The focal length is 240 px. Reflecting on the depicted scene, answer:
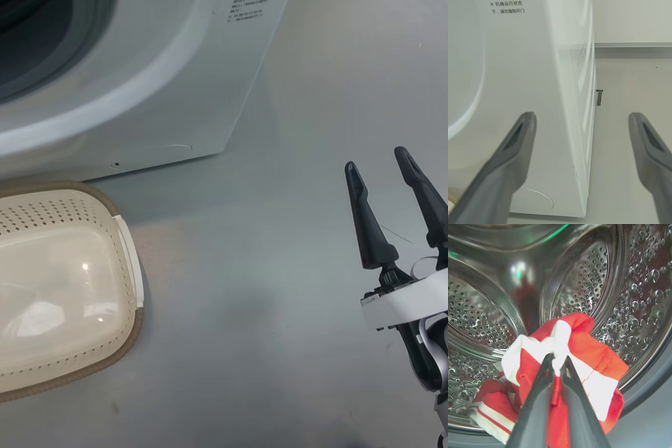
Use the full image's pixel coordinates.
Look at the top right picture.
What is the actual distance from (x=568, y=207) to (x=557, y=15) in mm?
324

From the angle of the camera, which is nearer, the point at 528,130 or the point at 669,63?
the point at 528,130

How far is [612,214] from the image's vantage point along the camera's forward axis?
0.457 m

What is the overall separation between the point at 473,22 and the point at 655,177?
199mm

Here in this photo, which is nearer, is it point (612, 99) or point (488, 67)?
point (488, 67)

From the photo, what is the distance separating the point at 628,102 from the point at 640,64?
207 mm

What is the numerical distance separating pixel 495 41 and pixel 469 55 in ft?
0.158

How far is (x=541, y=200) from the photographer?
40.2cm

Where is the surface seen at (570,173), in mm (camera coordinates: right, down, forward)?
(15, 84, 334)

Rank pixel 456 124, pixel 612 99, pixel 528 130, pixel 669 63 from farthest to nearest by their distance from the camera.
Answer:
pixel 669 63 > pixel 612 99 > pixel 456 124 > pixel 528 130

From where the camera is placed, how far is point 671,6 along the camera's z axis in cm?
67.6

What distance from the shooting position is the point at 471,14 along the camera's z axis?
20.5 cm

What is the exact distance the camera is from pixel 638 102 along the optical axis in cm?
67.4

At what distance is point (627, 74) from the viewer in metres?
0.774

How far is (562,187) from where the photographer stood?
36.6cm

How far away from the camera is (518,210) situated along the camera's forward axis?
1.450 feet

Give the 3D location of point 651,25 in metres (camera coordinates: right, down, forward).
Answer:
(0.296, -0.279, 0.729)
